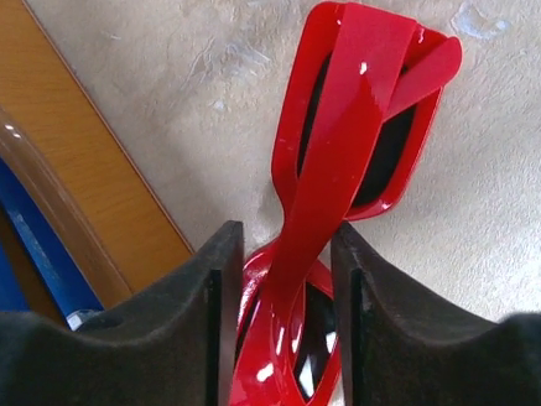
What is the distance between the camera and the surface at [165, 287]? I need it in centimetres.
9.4 cm
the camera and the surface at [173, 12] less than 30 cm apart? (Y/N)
Y
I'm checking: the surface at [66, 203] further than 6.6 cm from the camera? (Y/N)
Y
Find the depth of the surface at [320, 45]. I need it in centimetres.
13.6 cm
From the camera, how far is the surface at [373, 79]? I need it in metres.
0.124 m
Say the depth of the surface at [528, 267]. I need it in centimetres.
14.8 cm
